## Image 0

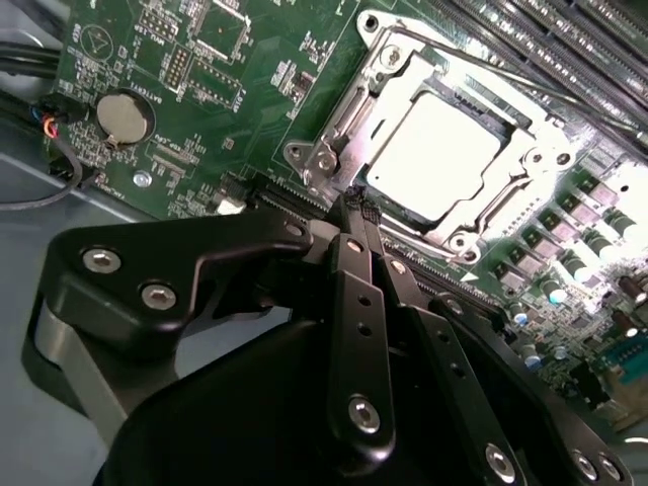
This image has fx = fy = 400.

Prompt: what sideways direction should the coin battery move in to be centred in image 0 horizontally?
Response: Right.

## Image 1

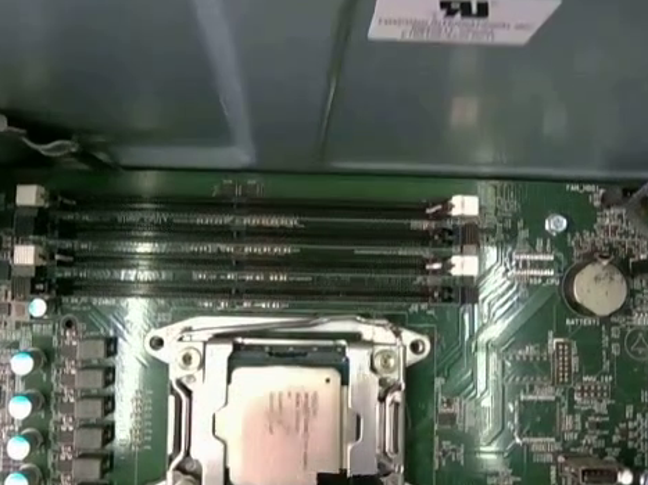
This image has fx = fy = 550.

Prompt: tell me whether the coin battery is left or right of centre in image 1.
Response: Right.

